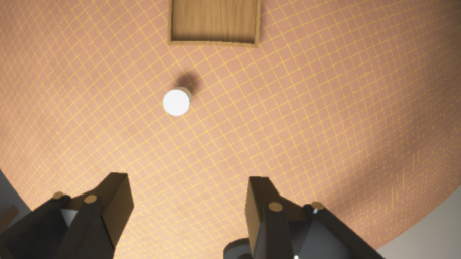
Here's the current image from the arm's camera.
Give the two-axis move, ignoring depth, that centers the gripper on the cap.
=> Left: 3.2 cm and up: 0.5 cm
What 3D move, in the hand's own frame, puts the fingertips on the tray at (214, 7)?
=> Right: 1.3 cm, up: 12.2 cm and forward: 20.5 cm
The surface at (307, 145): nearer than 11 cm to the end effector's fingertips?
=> Nope
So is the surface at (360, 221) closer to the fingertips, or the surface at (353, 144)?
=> The surface at (353, 144)
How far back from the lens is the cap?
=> 24.9 cm
